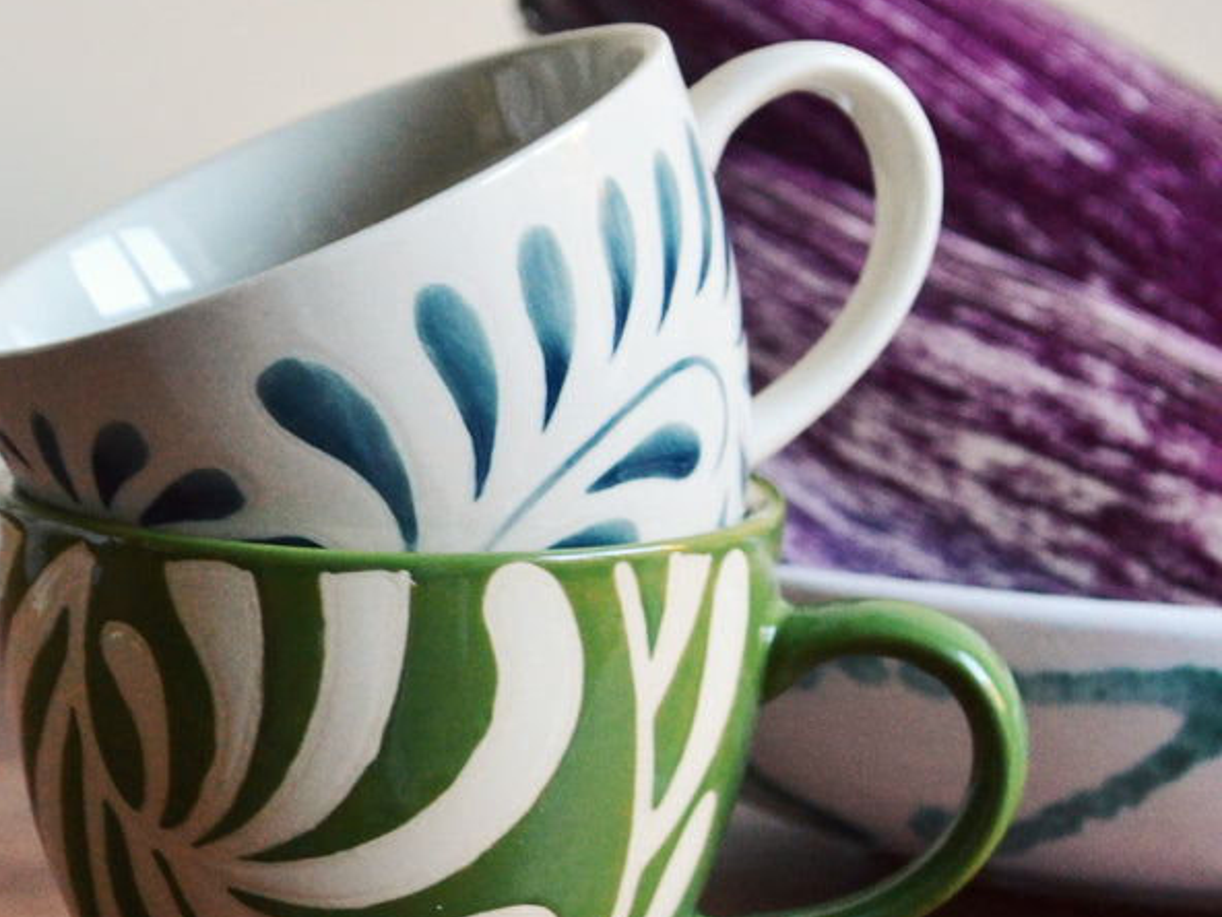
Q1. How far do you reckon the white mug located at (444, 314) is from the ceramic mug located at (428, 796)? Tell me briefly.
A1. About 6.1cm.

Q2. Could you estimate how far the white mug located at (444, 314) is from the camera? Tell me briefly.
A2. Somewhere near 43.2cm.

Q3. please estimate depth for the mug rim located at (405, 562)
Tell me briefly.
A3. Looks like 43.8cm.

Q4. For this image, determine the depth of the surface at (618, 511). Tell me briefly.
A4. Roughly 44.7cm from the viewpoint.

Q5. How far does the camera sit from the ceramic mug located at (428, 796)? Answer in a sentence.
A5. That's 44.4cm.

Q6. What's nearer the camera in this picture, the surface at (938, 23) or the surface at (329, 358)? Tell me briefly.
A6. The surface at (329, 358), it seems.

